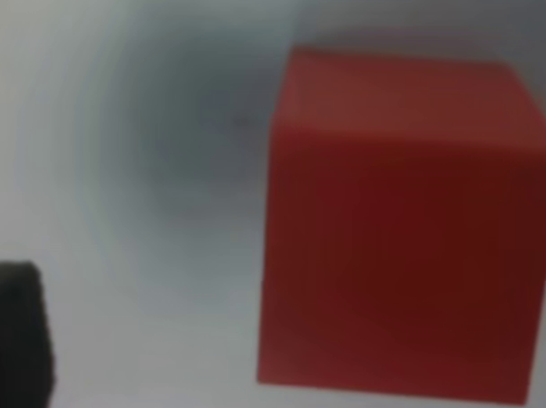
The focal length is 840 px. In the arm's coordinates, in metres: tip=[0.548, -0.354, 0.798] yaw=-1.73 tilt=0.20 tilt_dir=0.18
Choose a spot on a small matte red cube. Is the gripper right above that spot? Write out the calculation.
Small matte red cube: at (405, 228)
Where the gripper would land: (336, 292)
Offset right in the image ~ 0.009 m
Offset up in the image ~ 0.011 m
Image right, in the arm's axes = (cos(yaw), sin(yaw)) = (cos(-1.73), sin(-1.73)) = (-0.159, -0.987)
Image up, in the arm's axes = (-sin(yaw), cos(yaw)) = (0.987, -0.159)
Move = offset right * image right + offset up * image up = 0.009 * (-0.159, -0.987) + 0.011 * (0.987, -0.159) = (0.009, -0.011) m
Goal = tip + move = (0.548, -0.354) + (0.009, -0.011) = (0.557, -0.365) m
Distance to move = sqrt(0.009**2 + (-0.011)**2) = 0.014 m
Lined up (within 0.02 m)? 0.014 < 0.02, so yes
